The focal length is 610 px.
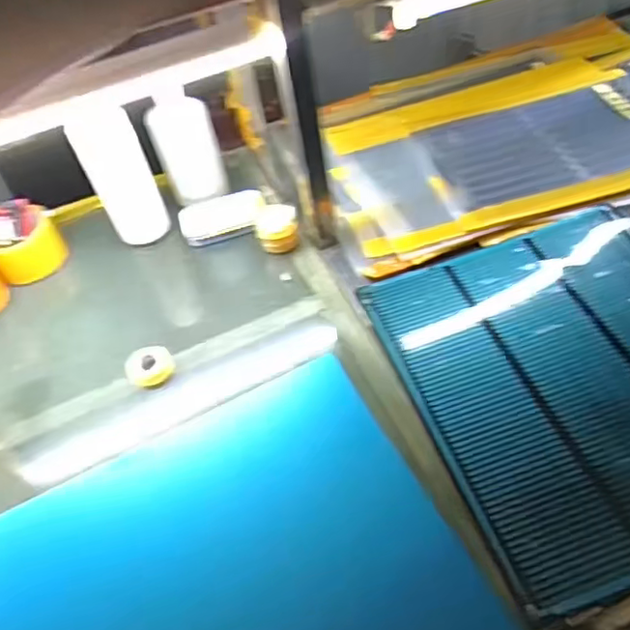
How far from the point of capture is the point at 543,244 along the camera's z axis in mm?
735

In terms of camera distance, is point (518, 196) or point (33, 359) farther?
point (33, 359)

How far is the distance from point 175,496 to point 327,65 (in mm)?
698

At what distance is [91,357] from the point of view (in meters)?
0.712

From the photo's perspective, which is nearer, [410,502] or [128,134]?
[410,502]

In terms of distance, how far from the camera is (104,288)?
0.861 m

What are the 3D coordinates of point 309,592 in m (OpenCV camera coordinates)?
(-0.005, 0.243, 0.527)

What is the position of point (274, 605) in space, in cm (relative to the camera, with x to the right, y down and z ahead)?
(-3.5, 25.3, 52.5)

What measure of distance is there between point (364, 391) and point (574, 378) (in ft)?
0.702

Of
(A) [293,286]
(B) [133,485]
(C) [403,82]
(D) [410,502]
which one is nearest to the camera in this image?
(D) [410,502]

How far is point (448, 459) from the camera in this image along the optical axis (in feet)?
1.877

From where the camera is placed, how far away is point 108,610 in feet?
1.724

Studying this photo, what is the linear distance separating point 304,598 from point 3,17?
2.200 ft

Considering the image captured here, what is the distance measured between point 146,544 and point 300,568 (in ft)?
0.477

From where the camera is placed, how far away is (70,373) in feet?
2.306

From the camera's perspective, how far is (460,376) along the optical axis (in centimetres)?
62.7

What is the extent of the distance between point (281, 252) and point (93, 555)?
0.406 metres

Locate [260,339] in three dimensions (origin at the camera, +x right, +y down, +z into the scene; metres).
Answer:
(-0.063, 0.029, 0.707)

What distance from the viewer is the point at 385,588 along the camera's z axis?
516mm

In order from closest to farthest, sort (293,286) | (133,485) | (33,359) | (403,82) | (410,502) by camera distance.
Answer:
(410,502) < (133,485) < (293,286) < (33,359) < (403,82)

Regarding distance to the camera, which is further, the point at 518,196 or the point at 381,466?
the point at 518,196

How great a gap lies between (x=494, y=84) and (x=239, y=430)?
67.1cm

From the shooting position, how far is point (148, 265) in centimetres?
86.7
